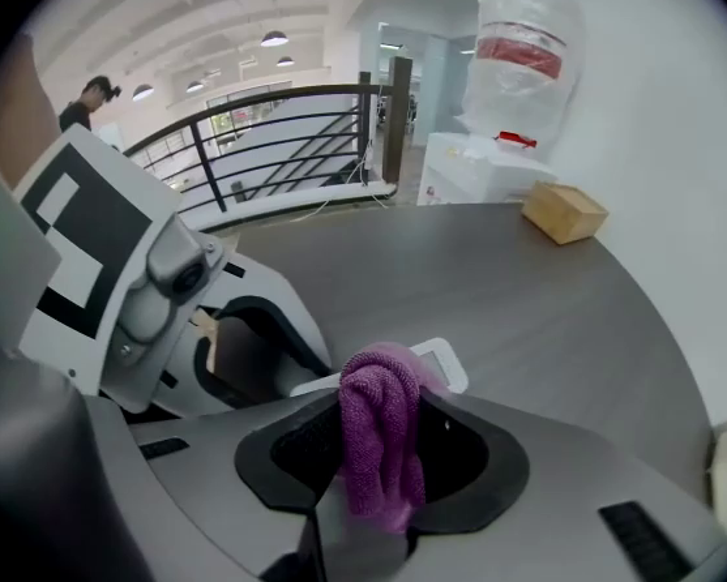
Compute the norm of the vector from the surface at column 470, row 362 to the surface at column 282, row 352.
176 mm
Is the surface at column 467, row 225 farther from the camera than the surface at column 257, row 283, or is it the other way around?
the surface at column 467, row 225
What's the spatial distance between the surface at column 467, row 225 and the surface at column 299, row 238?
273 mm
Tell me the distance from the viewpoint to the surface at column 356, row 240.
271 mm
